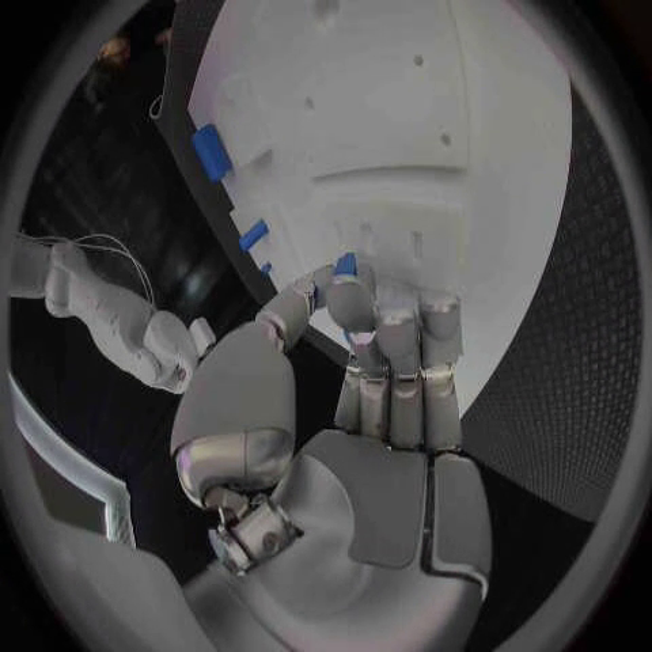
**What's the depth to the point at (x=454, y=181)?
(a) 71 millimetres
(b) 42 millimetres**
a

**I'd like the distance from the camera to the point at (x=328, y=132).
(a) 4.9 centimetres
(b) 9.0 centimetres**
b

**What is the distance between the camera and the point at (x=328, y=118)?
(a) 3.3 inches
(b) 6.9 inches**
a

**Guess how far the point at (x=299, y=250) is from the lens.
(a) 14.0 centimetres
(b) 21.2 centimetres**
b

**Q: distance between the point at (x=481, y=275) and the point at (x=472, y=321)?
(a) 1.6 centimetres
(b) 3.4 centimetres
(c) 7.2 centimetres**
b

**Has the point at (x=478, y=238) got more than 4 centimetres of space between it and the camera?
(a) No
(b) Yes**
b

